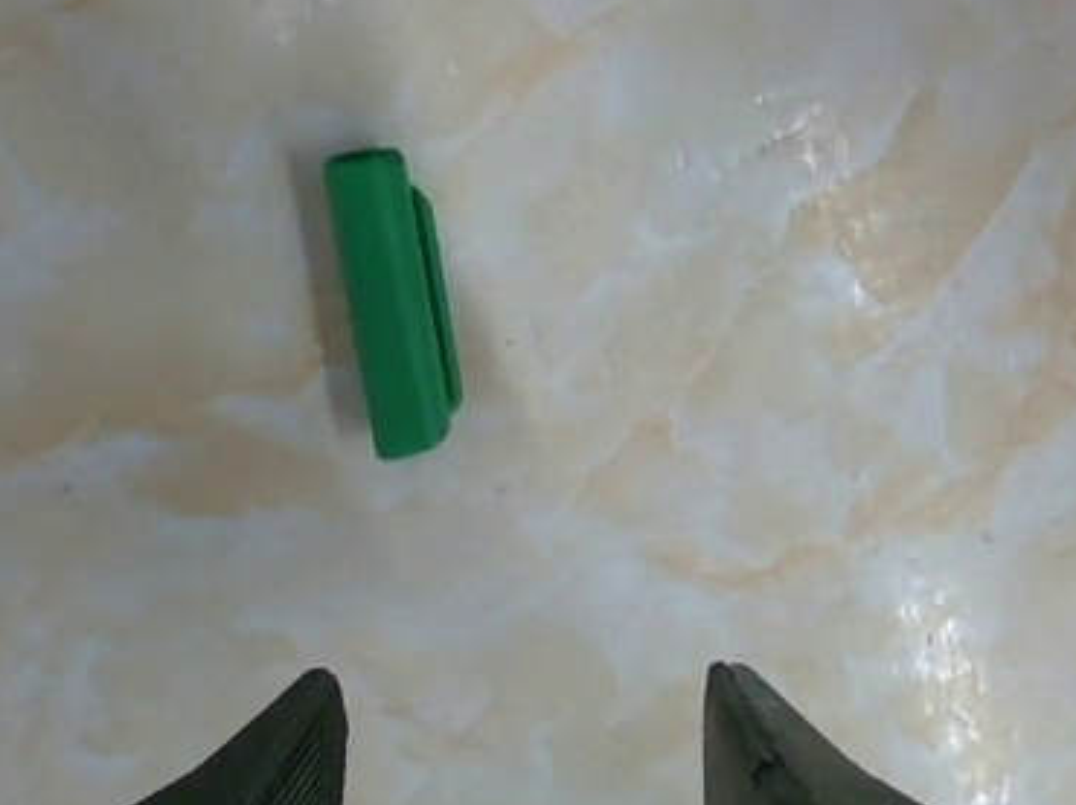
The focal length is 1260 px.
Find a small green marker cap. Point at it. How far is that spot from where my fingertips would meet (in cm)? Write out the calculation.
Where the fingertips would meet: pixel (528, 699), depth ≈ 14.9 cm
Small green marker cap: pixel (382, 213), depth ≈ 16.6 cm
Forward = object depth - fingertip depth = 16.6 - 14.9 = 1.7 cm
Right of the fingertips ≈ -1.9 cm
Down from the fingertips ≈ -6.2 cm
Straight-line distance = √(forward² + right² + down²) = √(1.7² + (-1.9)² + (-6.2)²) = 6.7 cm
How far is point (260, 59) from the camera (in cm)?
16.3
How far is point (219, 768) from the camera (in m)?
0.11
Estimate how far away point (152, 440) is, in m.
0.18
